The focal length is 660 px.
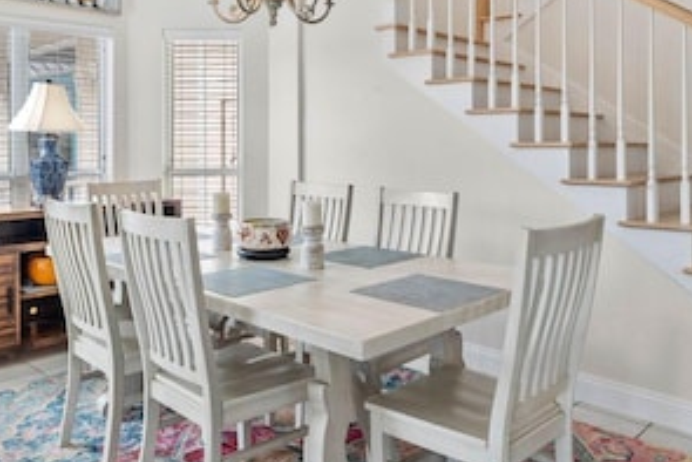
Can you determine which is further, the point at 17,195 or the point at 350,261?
the point at 17,195

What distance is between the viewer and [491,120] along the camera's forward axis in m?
3.45

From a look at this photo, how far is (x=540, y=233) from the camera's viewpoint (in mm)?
1734

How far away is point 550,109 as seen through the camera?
3.59 meters

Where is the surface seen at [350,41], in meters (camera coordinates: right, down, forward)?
(0.03, -1.22, 4.11)

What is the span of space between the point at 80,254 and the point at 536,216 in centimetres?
218

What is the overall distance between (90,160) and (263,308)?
121 inches

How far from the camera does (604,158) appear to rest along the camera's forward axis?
11.4 feet

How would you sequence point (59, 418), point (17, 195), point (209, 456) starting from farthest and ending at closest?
point (17, 195)
point (59, 418)
point (209, 456)

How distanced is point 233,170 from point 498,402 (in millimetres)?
3461

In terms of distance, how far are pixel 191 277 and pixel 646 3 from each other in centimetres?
225

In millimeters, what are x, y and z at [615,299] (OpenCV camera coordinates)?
(1264, 301, 3210)

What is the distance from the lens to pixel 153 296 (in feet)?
7.14

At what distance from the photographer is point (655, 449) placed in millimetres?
2899

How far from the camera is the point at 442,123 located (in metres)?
3.72

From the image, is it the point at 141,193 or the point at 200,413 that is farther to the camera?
the point at 141,193

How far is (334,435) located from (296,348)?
1.00m

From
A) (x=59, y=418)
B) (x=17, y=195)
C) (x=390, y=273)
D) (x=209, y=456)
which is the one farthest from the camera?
(x=17, y=195)

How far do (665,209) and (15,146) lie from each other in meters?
3.88

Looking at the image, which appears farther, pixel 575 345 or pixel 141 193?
pixel 141 193

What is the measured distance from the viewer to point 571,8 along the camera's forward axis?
4.20 meters

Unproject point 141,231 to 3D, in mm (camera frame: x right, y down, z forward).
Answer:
(-645, -9, 2088)

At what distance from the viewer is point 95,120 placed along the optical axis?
182 inches
